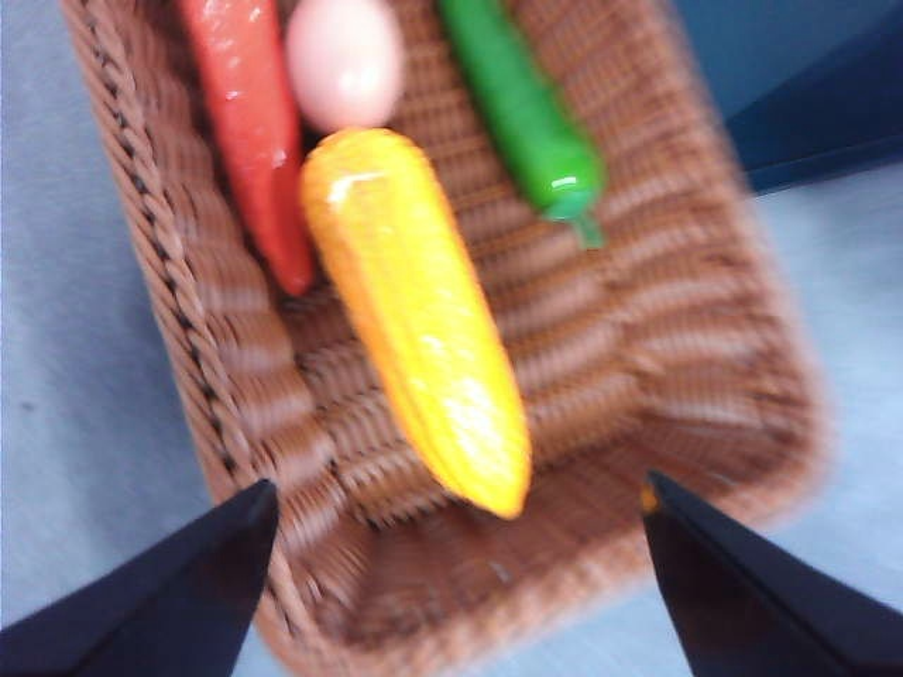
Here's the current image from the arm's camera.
the orange-yellow corn @ 415,318 physical width (cm)	4.5
the brown wicker basket @ 690,353 distance from lens (cm)	25.0
max dimension of the orange-yellow corn @ 415,318 (cm)	14.0
spatial distance the red carrot @ 253,129 to the green pepper @ 528,119 (cm)	10.2
